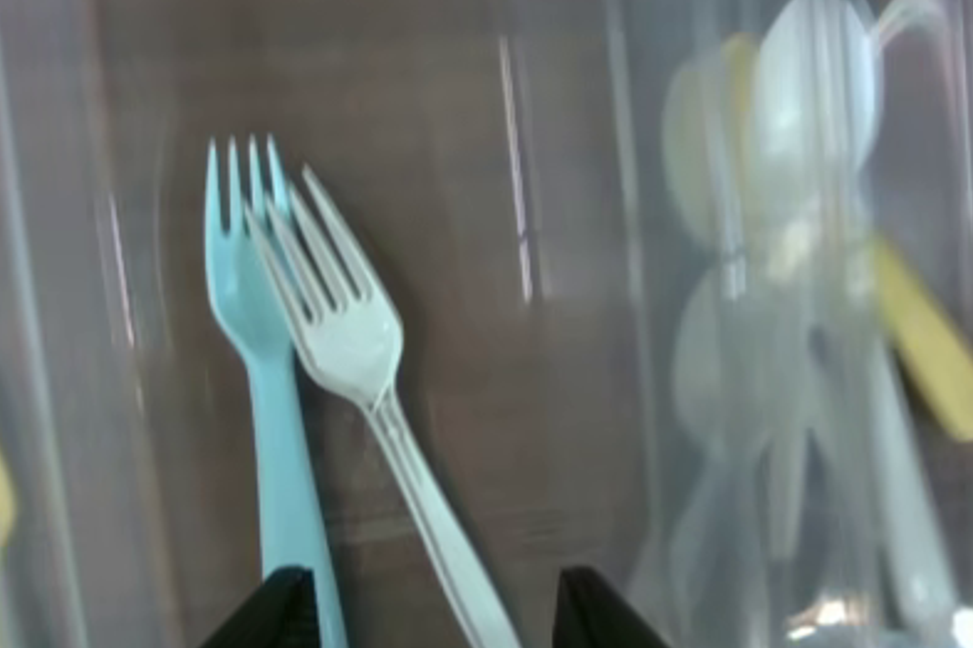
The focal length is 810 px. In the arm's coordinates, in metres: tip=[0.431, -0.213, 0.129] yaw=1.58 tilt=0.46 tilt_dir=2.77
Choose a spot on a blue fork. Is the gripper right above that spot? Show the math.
Blue fork: pixel (248, 310)
Going straight down, the gripper lands at: (352, 422)
Error right in the image ≈ -0.029 m
Error up in the image ≈ 0.032 m
Image right, in the arm's axes = (cos(yaw), sin(yaw)) = (cos(1.58), sin(1.58)) = (-0.009, 1.000)
Image up, in the arm's axes = (-sin(yaw), cos(yaw)) = (-1.000, -0.009)
Move = error right × image right + error up × image up = -0.029 × (-0.009, 1.000) + 0.032 × (-1.000, -0.009) = (-0.032, -0.029) m
New position = tip + move = (0.431, -0.213) + (-0.032, -0.029) = (0.399, -0.242) m
Length of the move = √((-0.032)² + (-0.029)²) = 0.043 m
Lined up (within 0.02 m)? 0.043 ≥ 0.02, so no
